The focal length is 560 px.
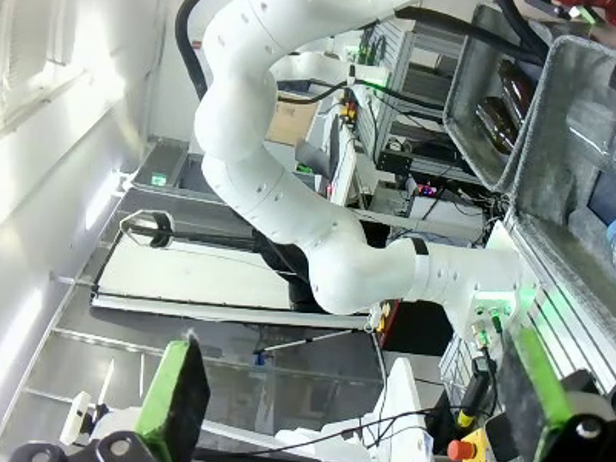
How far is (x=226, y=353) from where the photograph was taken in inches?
155.34

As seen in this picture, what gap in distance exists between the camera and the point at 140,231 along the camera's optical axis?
254.5cm

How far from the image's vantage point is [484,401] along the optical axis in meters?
1.014

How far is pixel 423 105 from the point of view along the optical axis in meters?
2.292

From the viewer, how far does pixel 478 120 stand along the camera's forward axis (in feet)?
2.913

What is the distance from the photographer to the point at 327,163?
301.5 cm

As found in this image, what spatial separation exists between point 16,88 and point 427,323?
2625mm

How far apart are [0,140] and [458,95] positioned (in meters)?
2.728

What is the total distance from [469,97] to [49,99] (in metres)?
3.121

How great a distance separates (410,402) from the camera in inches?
45.67

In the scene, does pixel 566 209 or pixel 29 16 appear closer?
pixel 566 209

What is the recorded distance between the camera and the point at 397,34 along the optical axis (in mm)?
2291

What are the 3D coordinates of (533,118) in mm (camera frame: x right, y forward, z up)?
(250, 570, 123)

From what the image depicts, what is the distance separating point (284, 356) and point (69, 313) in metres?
1.629

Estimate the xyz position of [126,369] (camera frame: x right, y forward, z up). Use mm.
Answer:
(-1246, 3598, -953)

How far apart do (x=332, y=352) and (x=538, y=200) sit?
12.041ft

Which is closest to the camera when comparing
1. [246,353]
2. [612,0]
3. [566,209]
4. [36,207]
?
[612,0]

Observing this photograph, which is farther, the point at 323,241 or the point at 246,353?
the point at 246,353

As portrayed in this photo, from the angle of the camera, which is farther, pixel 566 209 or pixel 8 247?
pixel 8 247

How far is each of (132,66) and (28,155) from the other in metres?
1.858

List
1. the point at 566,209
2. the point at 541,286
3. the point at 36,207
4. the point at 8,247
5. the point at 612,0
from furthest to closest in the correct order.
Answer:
1. the point at 36,207
2. the point at 8,247
3. the point at 541,286
4. the point at 566,209
5. the point at 612,0

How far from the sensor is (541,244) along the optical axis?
0.559 metres

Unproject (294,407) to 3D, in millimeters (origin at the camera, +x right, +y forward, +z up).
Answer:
(-104, 3708, -1222)
